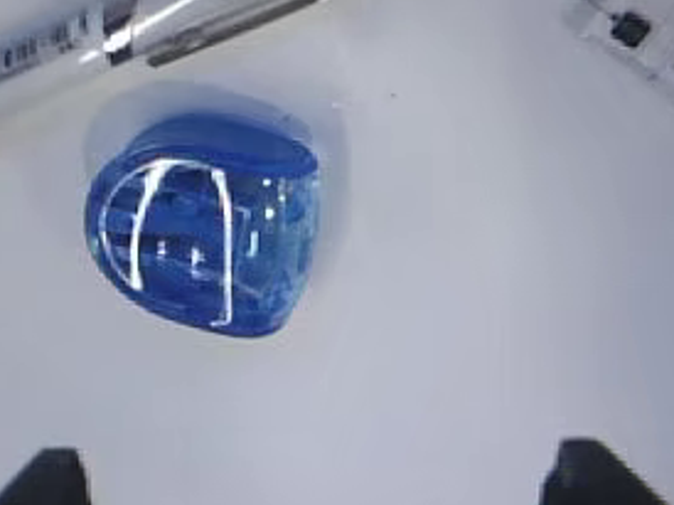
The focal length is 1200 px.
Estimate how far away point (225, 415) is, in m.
0.249
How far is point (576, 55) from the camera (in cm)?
20.5
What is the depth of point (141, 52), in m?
0.213
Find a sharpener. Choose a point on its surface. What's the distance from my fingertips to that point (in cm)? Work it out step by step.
Where the fingertips would meet: at (305, 477), depth ≈ 12.1 cm
Sharpener: at (207, 225), depth ≈ 21.1 cm
Forward = object depth − fingertip depth = 21.1 − 12.1 = 9.0 cm
Right of the fingertips ≈ -1.8 cm
Down from the fingertips ≈ -2.5 cm
Straight-line distance = √(forward² + right² + down²) = √(9.0² + (-1.8)² + (-2.5)²) = 9.5 cm
